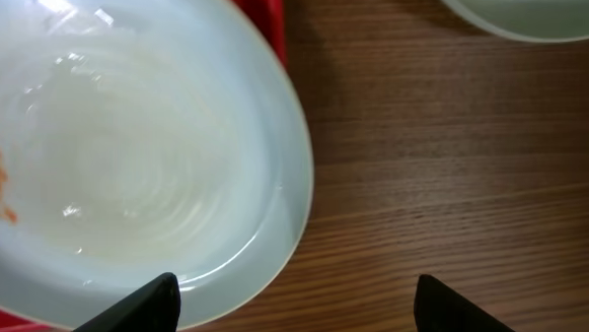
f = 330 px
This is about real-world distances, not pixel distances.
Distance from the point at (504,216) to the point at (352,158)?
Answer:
12.0 cm
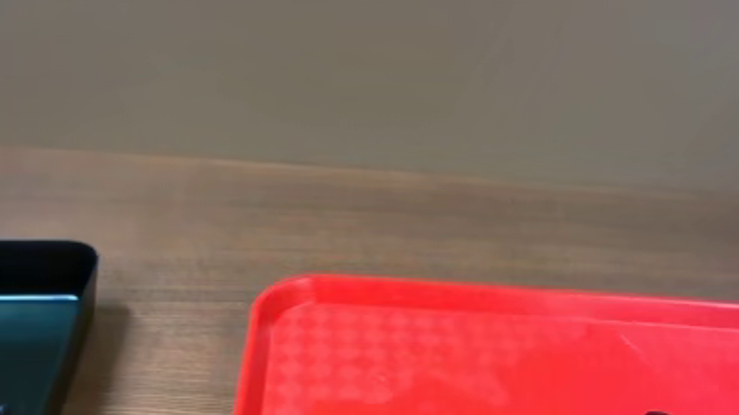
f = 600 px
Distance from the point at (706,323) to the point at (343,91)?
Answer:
36.1 cm
